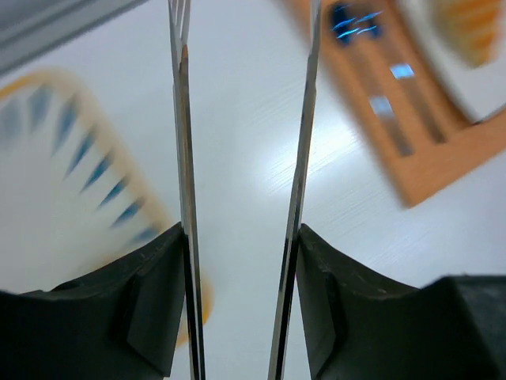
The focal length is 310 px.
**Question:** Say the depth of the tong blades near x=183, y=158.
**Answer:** It's 37.3 centimetres away.

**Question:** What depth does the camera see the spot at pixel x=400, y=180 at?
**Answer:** Approximately 39.5 centimetres.

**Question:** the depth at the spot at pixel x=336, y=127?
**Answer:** Close to 38.9 centimetres.

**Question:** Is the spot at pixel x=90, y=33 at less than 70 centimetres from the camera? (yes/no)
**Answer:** Yes

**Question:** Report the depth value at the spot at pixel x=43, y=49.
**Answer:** Approximately 35.7 centimetres.

